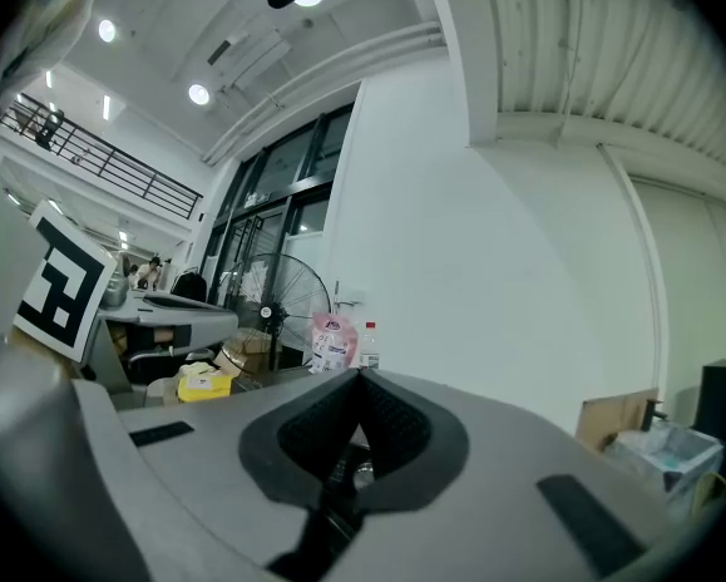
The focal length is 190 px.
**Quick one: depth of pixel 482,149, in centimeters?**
96.2 cm

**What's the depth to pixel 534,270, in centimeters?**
77.2 cm

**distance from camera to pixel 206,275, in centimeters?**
286.6 cm

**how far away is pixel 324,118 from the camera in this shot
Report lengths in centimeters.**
245.4 cm

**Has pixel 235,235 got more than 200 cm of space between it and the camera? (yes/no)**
Yes

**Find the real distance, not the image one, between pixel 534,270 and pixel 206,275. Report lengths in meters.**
4.282 m

